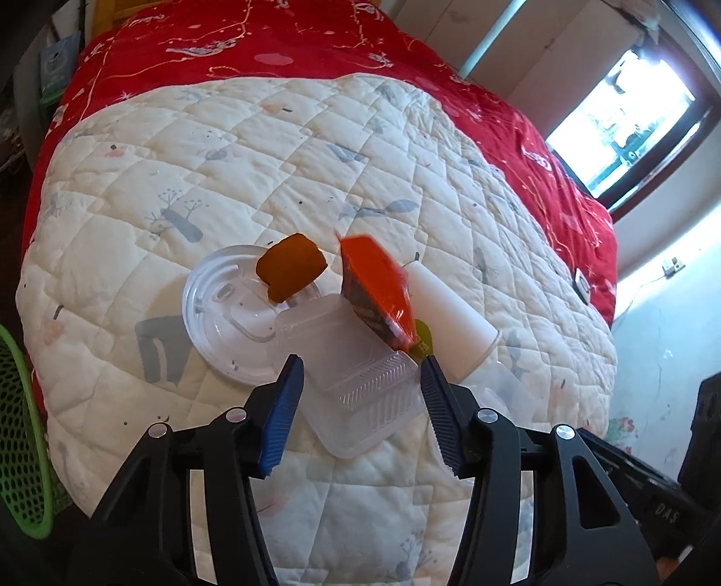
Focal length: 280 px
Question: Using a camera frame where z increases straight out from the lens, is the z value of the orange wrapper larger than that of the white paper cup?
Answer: No.

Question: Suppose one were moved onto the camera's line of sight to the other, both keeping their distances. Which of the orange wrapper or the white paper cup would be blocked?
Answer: The white paper cup.

